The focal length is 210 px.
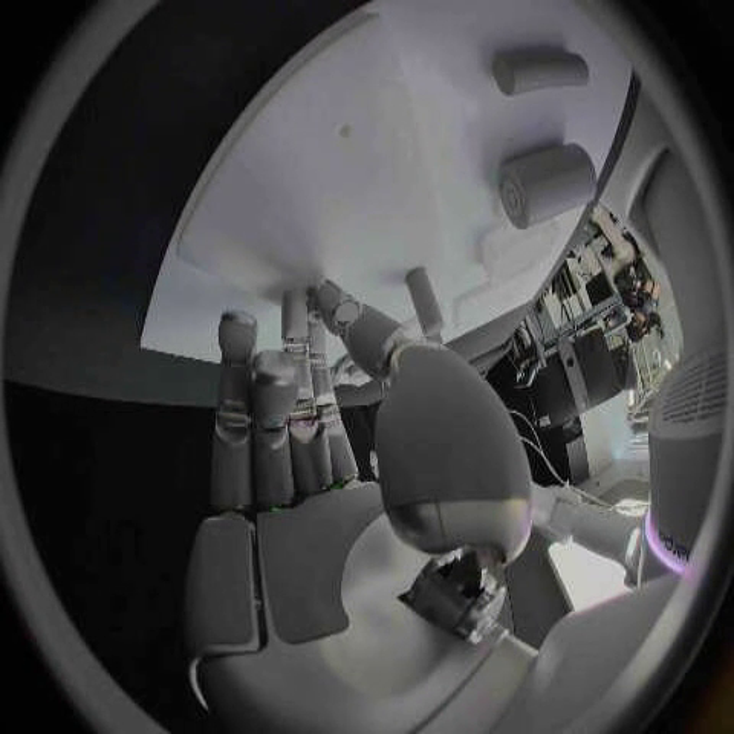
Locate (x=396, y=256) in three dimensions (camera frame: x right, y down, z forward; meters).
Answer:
(0.022, -0.054, 0.118)

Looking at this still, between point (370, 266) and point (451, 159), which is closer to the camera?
point (451, 159)

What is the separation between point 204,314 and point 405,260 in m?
0.139

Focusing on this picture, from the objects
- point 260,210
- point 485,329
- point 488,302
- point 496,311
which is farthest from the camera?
point 485,329

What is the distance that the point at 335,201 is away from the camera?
0.249 feet

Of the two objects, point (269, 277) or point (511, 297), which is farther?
point (511, 297)

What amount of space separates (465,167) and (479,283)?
145 millimetres

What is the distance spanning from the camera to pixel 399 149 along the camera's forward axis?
0.063 metres

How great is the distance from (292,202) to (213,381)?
9.13 inches

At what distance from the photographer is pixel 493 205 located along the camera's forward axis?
0.108m

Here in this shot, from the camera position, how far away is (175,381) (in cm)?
18.6

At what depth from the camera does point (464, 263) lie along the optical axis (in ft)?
0.529

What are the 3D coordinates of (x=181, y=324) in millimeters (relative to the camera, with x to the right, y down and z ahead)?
(-131, -24, 115)

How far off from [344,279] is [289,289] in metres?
0.034

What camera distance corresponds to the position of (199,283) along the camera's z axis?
3.65 inches

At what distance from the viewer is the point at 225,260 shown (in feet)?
0.265

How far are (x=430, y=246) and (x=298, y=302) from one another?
3.40 inches

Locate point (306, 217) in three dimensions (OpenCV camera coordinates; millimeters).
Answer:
(-24, -51, 79)

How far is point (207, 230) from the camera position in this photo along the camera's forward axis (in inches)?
2.50

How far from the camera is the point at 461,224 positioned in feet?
0.387

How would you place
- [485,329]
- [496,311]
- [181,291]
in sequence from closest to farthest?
[181,291] < [496,311] < [485,329]

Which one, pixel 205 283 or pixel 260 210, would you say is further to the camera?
pixel 205 283

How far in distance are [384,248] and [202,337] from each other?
14.9 cm
